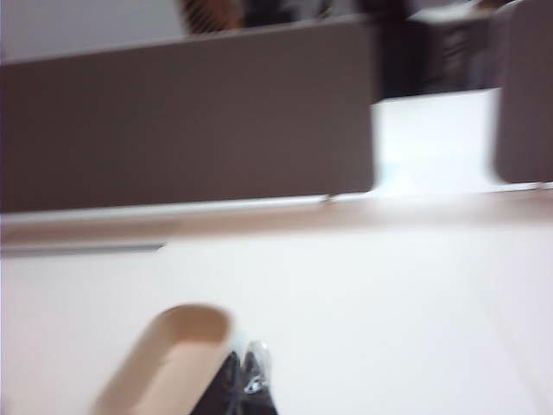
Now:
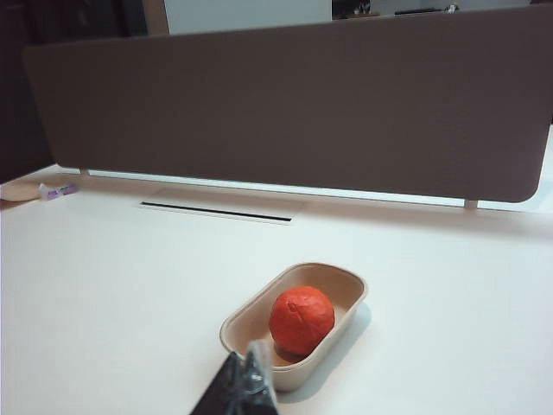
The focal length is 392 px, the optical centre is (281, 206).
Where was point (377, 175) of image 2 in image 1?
[241, 185]
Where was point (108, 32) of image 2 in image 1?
out of view
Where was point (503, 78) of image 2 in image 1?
[333, 85]
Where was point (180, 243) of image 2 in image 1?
[36, 302]
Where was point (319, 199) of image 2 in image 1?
[190, 215]
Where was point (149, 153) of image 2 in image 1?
out of view
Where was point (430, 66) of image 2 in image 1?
[267, 79]
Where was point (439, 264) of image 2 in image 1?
[303, 271]
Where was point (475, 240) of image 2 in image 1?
[334, 238]
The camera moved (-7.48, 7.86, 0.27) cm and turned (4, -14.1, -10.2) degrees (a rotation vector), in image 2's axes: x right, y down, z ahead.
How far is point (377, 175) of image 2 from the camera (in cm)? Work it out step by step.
In image 1: (241, 185)
Lens distortion: small
Without the rotation = (241, 185) rotated by (-4, 14.1, 10.2) degrees = (339, 214)
Parallax in y = 214 − 175 = 39 px
Pixels from centre = 214 − 206 = 8 px
Depth = (focal length × move down − pixels from centre × move ahead) ÷ parallax = (392 × 7.86 − 8 × 0.27) ÷ 39 = (3081.12 − 2.16) ÷ 39 = 3078.96 ÷ 39 = 78.9 cm
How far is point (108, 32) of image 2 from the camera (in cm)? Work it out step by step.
In image 1: out of view, so can't triangulate
Estimated depth ≈ 220.3 cm
